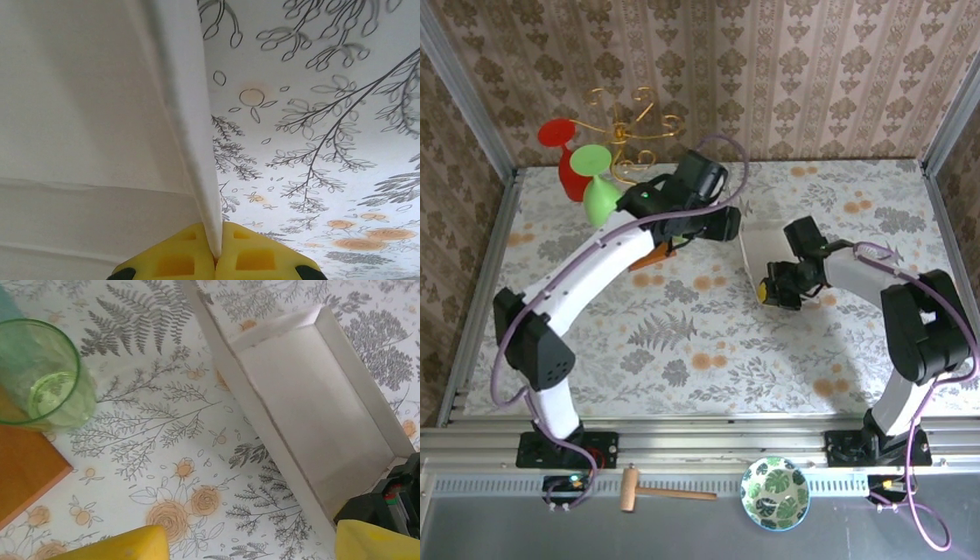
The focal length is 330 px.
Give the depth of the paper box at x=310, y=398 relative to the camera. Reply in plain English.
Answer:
The paper box at x=310, y=398 lies at roughly 13.4 in from the camera.
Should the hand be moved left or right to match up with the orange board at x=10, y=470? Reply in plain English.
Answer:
To line up with the orange board at x=10, y=470, the gripper must shift left.
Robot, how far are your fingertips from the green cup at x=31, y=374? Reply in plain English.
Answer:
The green cup at x=31, y=374 is located 12.4 in from the end effector's fingertips.
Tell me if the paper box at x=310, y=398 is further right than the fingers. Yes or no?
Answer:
yes
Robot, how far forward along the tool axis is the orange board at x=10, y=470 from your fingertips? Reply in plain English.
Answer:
Ignoring sideways offset, the orange board at x=10, y=470 is ahead of the fingertips along the gripper's axis by 6.6 in.
